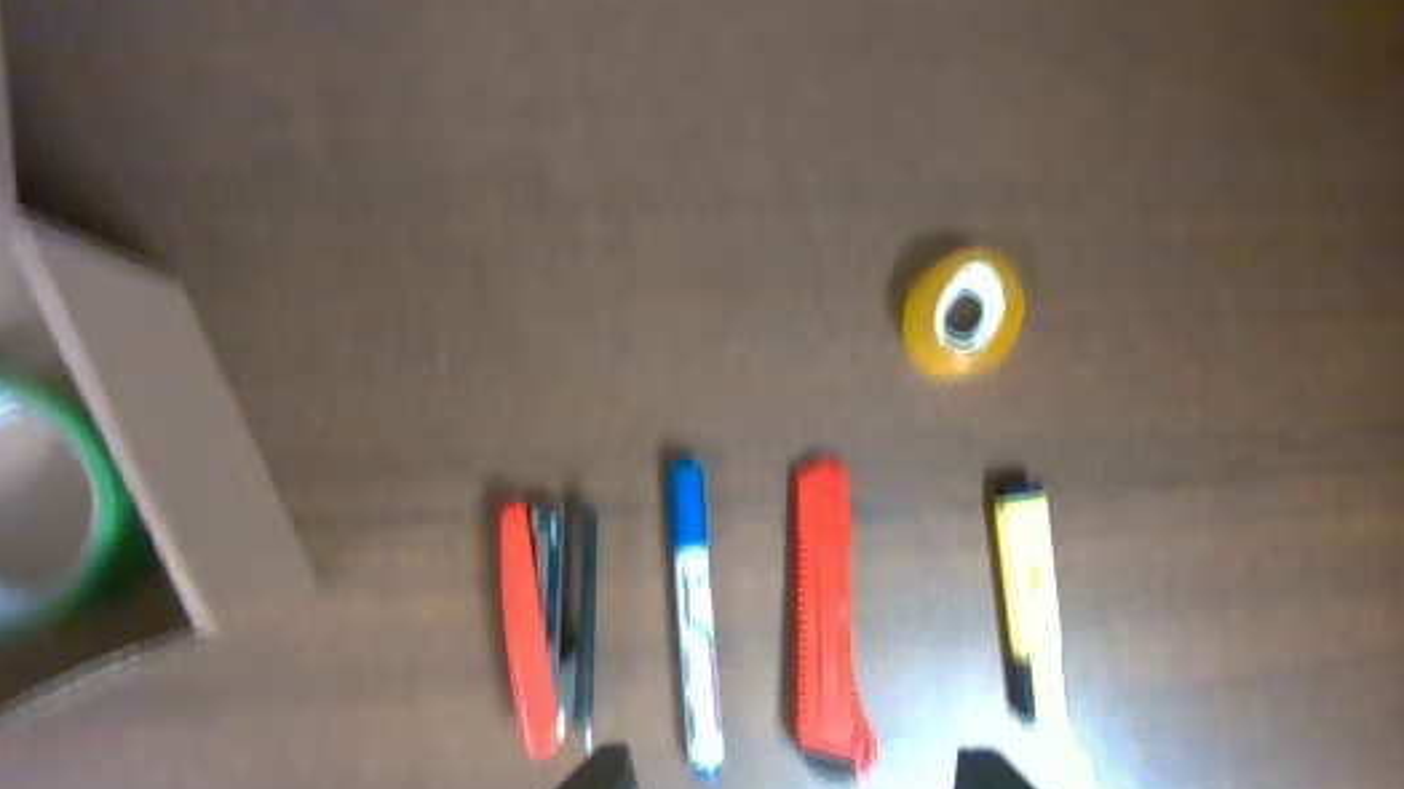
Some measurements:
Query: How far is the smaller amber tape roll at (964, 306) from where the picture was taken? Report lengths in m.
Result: approximately 0.418 metres
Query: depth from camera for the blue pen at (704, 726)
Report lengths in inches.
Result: approximately 15.3 inches
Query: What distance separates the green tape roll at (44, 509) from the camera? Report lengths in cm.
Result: approximately 33.9 centimetres
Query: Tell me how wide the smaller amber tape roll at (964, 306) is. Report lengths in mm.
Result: approximately 61 millimetres
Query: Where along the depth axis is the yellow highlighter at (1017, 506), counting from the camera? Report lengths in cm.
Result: approximately 41.6 centimetres
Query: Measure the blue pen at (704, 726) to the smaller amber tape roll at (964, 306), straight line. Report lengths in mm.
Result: approximately 230 millimetres
